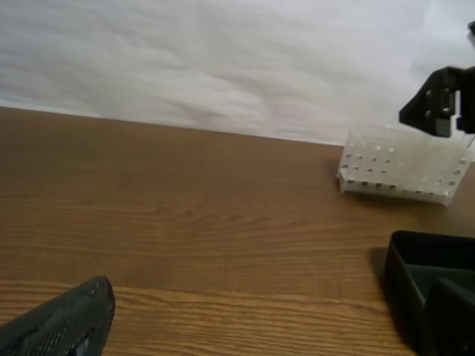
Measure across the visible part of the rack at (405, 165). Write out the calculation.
Real size ≈ 18.7 cm
Opposite edges: (342, 155), (465, 172)
Size in the image = √((465 - 342)² + (172 - 155)²) = 124 px
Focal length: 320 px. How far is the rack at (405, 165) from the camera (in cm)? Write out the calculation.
Distance = focal length × real size / size in the image = 320 × 18.7 / 124 = 48.3 cm
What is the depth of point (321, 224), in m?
0.420
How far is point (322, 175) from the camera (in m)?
0.535
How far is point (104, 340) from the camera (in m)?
0.095
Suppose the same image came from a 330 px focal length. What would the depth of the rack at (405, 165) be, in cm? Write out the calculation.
Distance = focal length × real size / size in the image = 330 × 18.7 / 124 = 49.8 cm
